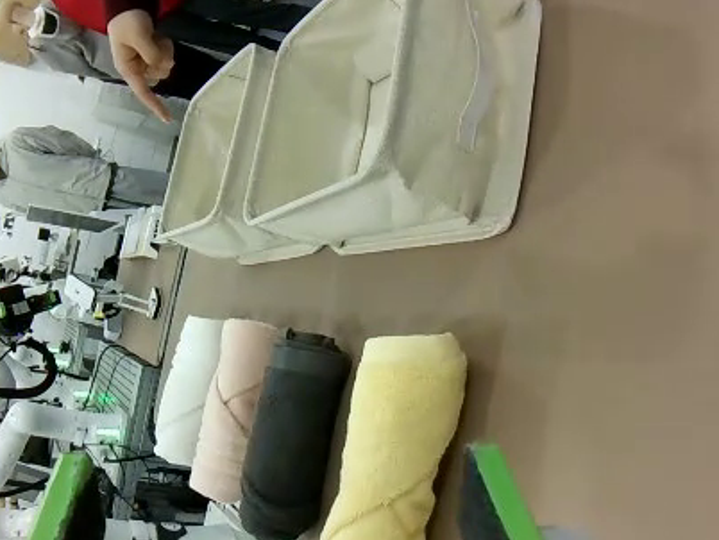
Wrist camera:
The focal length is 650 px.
Which has the lower depth value, the yellow towel at x=394, y=471 or the spot at x=676, y=437? The spot at x=676, y=437
In this picture, how far from the camera is the spot at x=668, y=288 (millimeters)? 362 mm
Tell me: the spot at x=710, y=492 or the spot at x=485, y=245, which is nearer the camera? The spot at x=710, y=492
